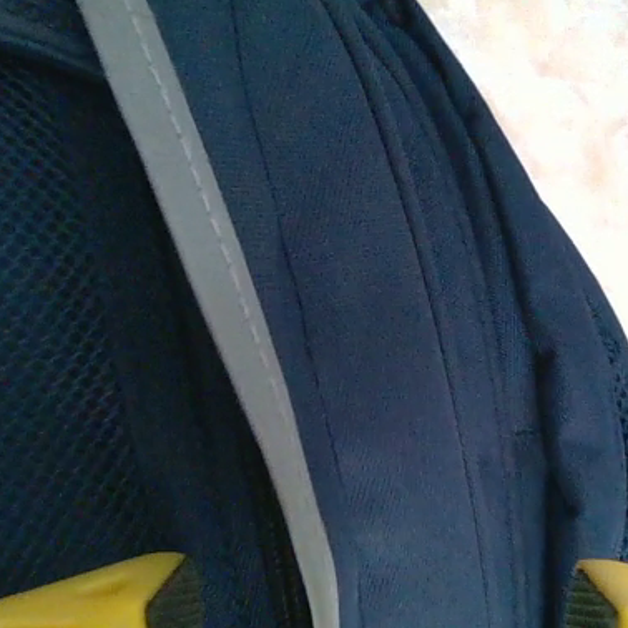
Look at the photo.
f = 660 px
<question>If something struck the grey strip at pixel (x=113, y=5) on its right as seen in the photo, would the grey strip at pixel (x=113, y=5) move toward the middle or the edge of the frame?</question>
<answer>the edge</answer>
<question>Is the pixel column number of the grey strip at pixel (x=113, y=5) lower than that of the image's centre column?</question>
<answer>yes</answer>
